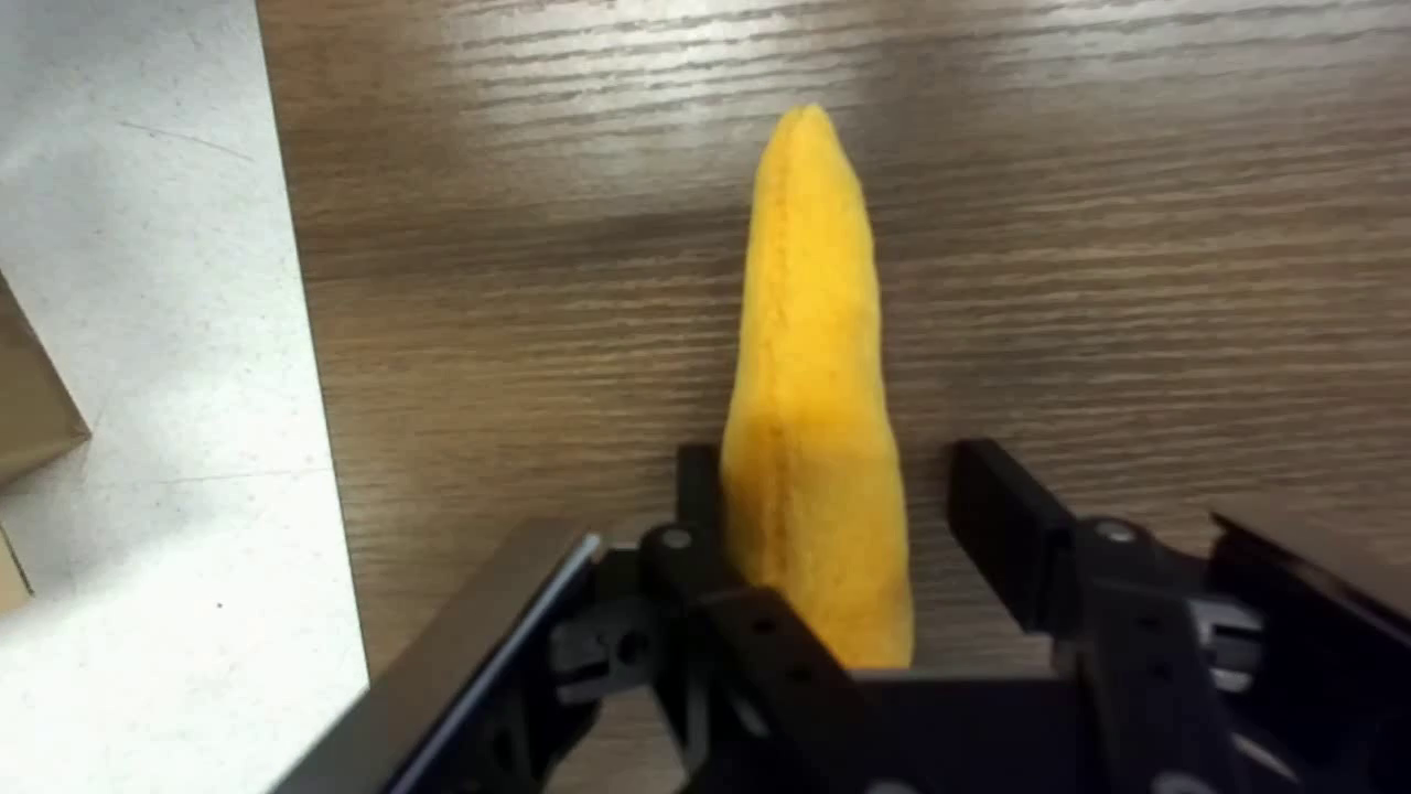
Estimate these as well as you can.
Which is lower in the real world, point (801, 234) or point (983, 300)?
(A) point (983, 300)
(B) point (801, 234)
A
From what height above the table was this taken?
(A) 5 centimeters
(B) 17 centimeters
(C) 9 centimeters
B
